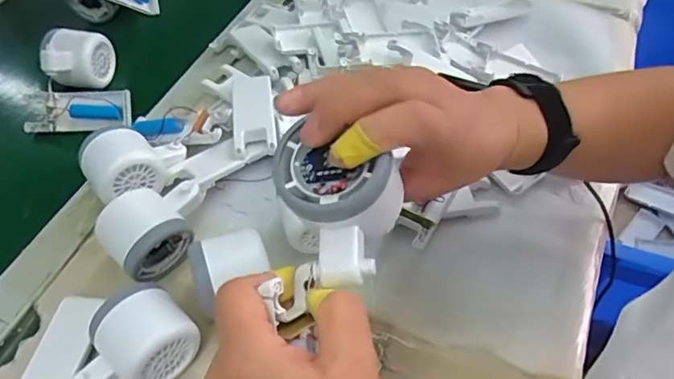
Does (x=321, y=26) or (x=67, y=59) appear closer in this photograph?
(x=67, y=59)

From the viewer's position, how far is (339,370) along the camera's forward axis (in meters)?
0.217

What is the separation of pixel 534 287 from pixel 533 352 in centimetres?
5.4

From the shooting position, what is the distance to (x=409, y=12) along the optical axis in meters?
0.596

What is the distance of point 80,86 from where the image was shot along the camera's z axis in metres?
0.551

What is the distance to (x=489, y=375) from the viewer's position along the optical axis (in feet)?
1.278

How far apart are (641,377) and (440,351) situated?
0.162 m

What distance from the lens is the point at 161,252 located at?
1.367ft

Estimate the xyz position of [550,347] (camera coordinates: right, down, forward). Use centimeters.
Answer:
(16.0, 11.9, 40.0)

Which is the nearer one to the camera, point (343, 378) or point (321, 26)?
point (343, 378)

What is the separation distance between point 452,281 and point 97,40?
42.6cm

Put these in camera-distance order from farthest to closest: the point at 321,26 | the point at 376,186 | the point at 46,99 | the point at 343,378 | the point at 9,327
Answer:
the point at 321,26
the point at 46,99
the point at 9,327
the point at 376,186
the point at 343,378

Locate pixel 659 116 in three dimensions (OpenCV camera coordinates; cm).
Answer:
(22.3, -5.1, 36.8)

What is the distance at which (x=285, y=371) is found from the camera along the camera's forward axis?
0.686 ft

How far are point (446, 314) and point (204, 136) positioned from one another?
0.262m

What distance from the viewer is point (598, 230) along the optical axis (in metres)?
0.458

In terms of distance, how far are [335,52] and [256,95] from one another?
0.091 m

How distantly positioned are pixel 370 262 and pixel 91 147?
297mm

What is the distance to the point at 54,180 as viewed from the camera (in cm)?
64.1

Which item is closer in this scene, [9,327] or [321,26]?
[9,327]

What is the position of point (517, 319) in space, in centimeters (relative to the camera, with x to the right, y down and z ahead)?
(14.0, 10.1, 41.4)

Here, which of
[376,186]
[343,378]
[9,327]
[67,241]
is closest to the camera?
[343,378]

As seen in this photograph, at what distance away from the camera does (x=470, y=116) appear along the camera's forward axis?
28.6 centimetres
